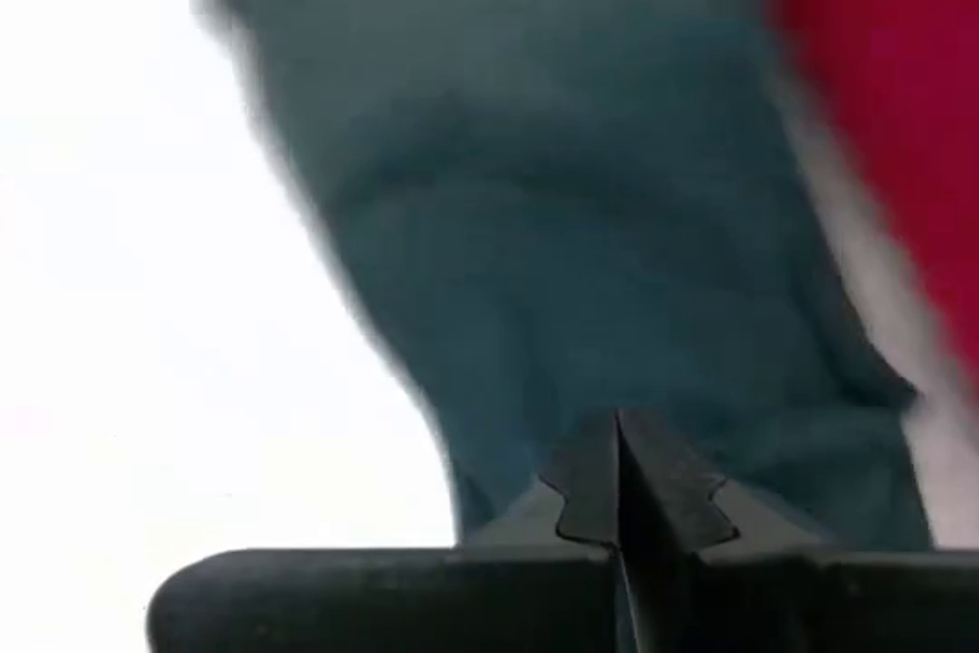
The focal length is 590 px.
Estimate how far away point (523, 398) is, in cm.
26.4
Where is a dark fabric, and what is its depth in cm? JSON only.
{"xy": [533, 142], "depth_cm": 25.4}
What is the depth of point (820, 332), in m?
0.28
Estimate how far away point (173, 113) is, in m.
0.30
